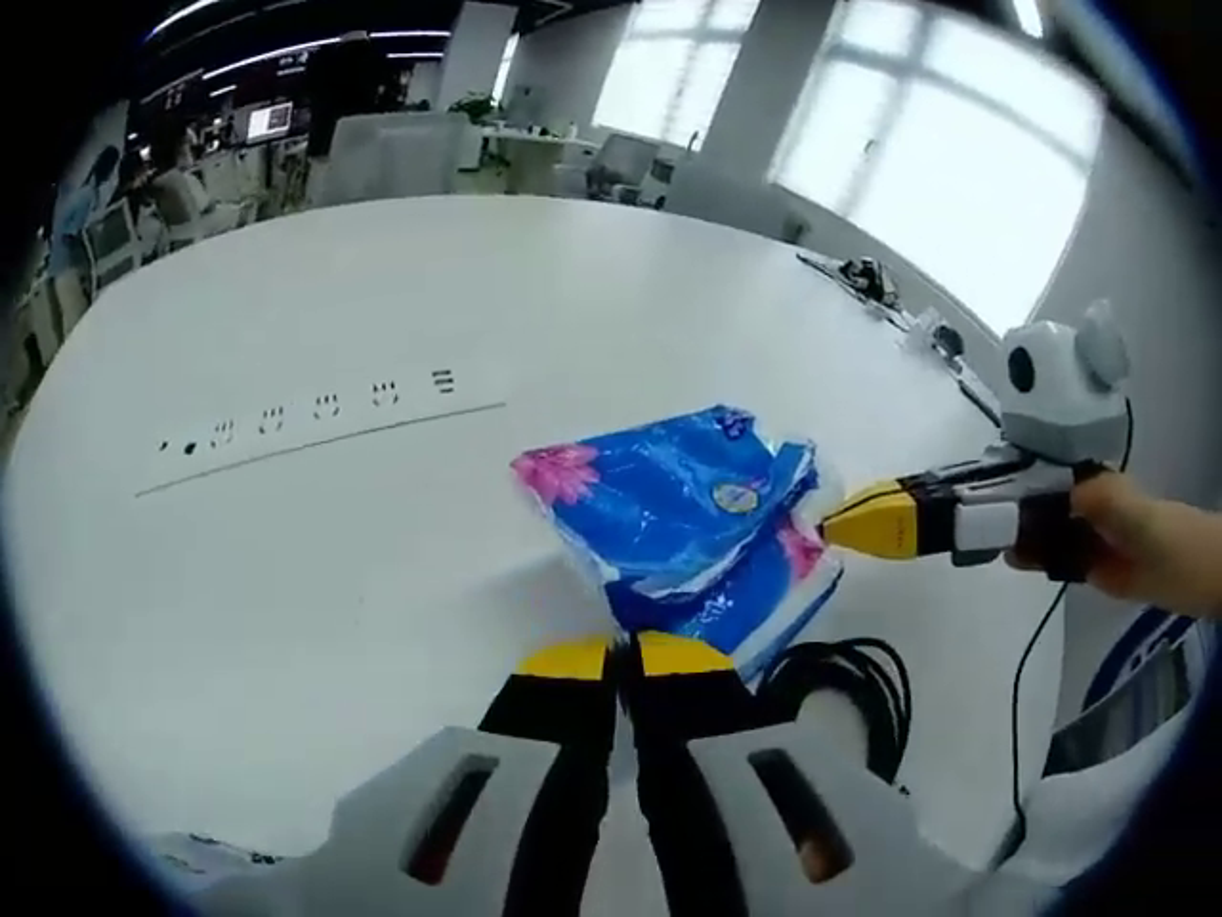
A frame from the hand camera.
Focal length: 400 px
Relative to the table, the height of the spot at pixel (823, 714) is 0.0 centimeters.
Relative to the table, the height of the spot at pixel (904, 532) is 8.4 centimeters.
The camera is 17.4 centimeters above the table.
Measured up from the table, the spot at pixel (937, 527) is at 9.5 centimeters.
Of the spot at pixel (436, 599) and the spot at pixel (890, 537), the spot at pixel (890, 537) is higher.
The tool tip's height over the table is 5.3 centimeters.
